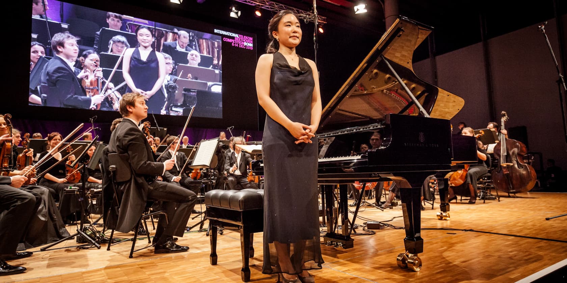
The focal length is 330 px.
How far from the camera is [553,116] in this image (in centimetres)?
866

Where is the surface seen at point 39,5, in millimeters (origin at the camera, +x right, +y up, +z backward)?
(-5455, 3043, -7500)

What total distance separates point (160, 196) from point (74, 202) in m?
2.79

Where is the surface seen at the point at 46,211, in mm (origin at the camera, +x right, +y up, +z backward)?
(-2766, -816, -3900)

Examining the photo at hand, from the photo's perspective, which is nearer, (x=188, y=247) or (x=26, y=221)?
(x=26, y=221)

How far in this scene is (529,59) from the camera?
9141 mm

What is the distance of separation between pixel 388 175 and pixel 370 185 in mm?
4098

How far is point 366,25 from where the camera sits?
465 inches

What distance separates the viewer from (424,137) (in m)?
2.51

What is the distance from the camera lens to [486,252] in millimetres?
2938

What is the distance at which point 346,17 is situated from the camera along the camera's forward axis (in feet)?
37.1

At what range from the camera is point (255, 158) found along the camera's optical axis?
6773mm

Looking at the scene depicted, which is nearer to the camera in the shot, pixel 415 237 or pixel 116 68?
pixel 415 237

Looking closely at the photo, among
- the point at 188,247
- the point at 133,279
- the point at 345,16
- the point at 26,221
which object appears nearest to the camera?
the point at 133,279

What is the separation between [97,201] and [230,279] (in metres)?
4.20

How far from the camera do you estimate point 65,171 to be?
5.17 m

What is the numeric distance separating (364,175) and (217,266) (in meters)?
1.40

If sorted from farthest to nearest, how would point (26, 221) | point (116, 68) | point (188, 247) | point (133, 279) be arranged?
point (116, 68) > point (188, 247) > point (26, 221) > point (133, 279)

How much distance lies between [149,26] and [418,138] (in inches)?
330

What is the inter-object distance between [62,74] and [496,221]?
889 cm

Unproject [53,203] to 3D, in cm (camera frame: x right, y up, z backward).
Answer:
(-286, -78, -416)

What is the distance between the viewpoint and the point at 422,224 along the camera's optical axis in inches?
181

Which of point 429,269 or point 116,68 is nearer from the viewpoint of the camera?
point 429,269
